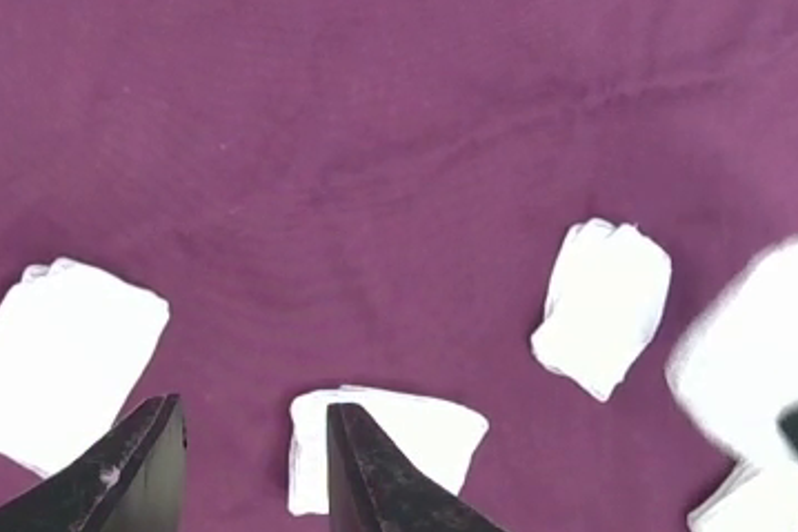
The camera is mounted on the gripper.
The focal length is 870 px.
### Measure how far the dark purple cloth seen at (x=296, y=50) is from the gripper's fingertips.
20.4 centimetres

